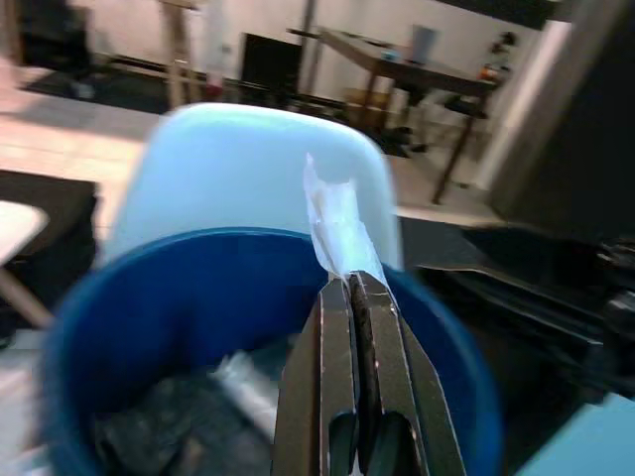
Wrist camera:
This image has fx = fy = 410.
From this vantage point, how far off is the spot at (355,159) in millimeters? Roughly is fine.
475 mm
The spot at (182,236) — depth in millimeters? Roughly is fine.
386 mm
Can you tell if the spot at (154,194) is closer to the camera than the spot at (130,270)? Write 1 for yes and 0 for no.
0
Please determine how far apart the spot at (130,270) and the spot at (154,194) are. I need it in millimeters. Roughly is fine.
123 mm
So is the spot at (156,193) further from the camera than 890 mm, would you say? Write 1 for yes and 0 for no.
0
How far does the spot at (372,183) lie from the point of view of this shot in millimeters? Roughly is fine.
480 mm
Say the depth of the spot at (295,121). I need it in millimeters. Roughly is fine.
465 mm
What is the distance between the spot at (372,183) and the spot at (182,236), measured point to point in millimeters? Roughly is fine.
224 mm
